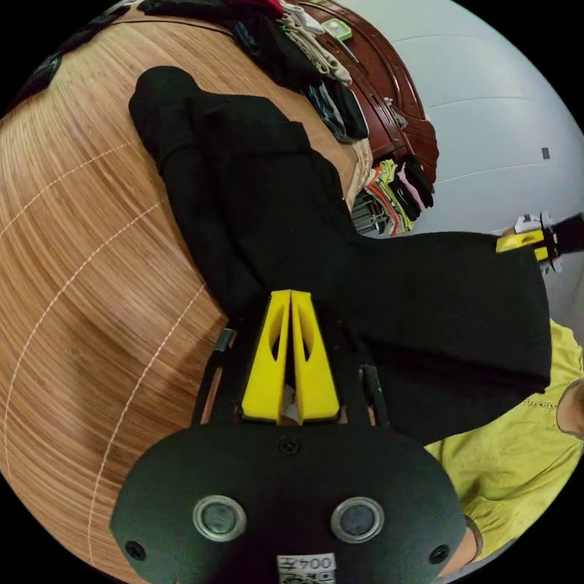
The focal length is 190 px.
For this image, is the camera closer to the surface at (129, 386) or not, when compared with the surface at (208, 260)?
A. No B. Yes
B
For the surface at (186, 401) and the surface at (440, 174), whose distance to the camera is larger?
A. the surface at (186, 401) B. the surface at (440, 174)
B
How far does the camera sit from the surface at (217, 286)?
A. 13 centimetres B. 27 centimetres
A
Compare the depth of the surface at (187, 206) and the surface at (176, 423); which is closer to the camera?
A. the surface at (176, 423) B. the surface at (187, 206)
A
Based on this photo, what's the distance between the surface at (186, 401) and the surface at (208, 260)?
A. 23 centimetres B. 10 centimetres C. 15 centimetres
B
